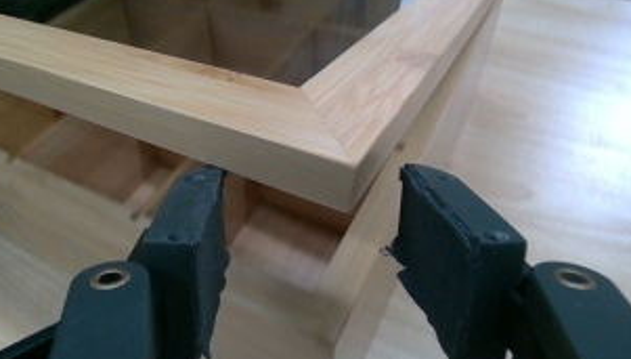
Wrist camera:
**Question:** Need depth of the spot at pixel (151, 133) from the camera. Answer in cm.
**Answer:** That's 9.9 centimetres.

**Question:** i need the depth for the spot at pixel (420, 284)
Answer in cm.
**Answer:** 8.9 centimetres, roughly.

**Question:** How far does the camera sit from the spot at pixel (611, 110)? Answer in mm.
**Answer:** I'd say 294 millimetres.

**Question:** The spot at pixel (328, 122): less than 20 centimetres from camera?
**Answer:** Yes.

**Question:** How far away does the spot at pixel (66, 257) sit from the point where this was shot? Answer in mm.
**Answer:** Depth: 206 millimetres.

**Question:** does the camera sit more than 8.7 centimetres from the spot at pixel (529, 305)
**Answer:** No.

